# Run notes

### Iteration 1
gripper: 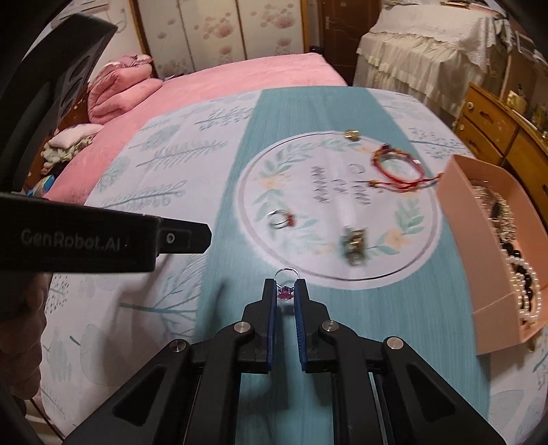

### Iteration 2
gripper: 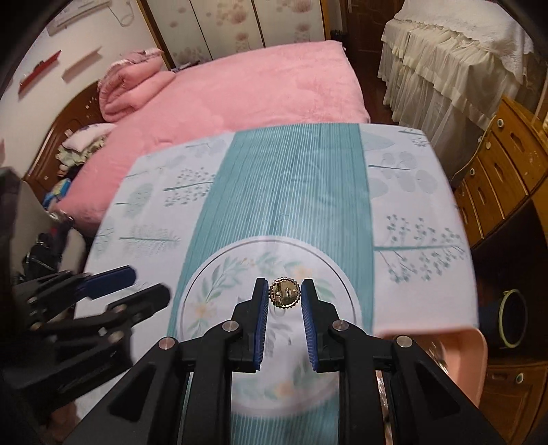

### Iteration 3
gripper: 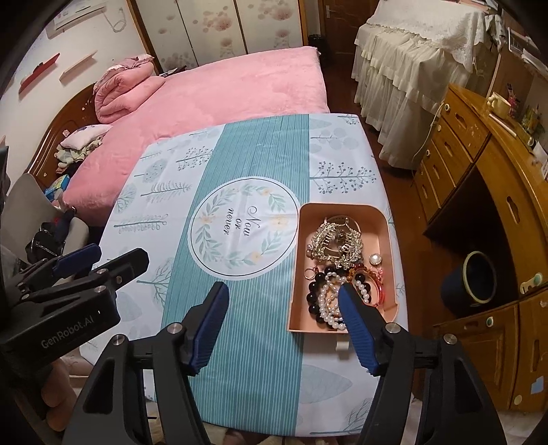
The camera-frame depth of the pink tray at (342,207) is 295 mm.
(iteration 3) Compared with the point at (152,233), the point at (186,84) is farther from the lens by 843 mm.
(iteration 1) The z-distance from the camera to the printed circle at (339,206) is 175 mm.
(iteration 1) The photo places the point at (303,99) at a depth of 323 mm.
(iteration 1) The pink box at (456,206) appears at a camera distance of 140 mm.
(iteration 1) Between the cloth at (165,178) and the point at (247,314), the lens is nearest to the point at (247,314).
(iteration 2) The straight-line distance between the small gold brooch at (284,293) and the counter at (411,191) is 228 mm.
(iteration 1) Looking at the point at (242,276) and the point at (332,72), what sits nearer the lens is the point at (242,276).
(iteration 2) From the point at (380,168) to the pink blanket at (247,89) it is 795 mm.
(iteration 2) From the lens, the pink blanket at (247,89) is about 755 mm away.
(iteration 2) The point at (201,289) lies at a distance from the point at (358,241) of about 189 mm.
